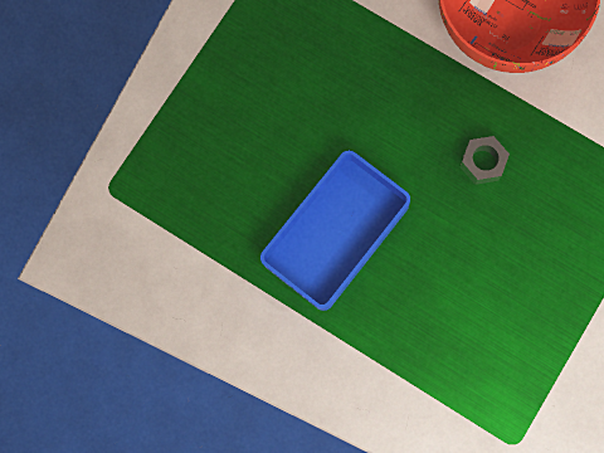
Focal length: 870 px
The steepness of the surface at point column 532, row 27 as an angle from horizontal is 2 deg.
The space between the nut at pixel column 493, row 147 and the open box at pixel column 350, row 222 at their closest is 5.9cm.
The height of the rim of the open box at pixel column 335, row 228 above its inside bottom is 2.5cm.
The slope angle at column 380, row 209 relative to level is 0 deg.
